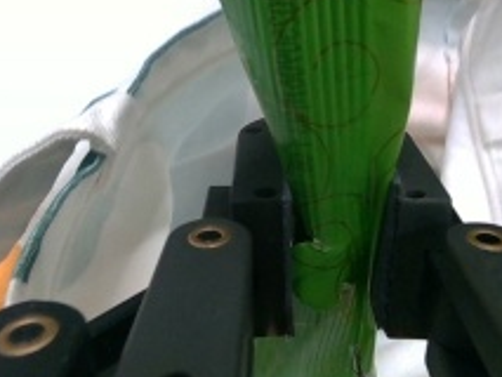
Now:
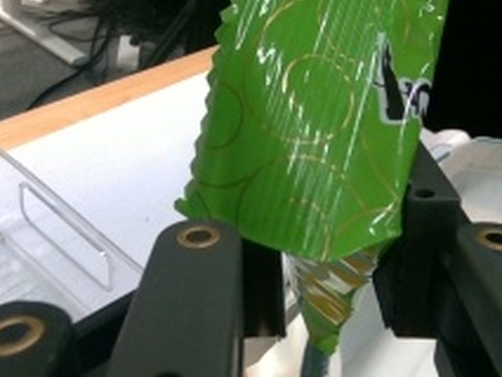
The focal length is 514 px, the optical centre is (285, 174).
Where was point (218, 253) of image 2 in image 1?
on the gripper
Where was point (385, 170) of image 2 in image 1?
moved
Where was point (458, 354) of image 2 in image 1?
on the gripper
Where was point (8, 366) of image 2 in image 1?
on the gripper
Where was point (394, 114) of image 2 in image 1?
moved
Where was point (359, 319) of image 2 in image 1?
hidden
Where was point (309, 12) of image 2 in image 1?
out of view
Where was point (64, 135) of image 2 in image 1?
out of view
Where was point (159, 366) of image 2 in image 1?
on the gripper
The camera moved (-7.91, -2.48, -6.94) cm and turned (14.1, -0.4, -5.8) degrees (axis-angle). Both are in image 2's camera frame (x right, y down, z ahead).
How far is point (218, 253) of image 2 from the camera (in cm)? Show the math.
Same point in image 1: it moves with the camera, so can't triangulate
Depth by eye ~ 7.4 cm
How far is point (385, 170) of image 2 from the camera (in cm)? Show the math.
Same point in image 1: it moved, so can't triangulate
Depth by eye ~ 8.8 cm
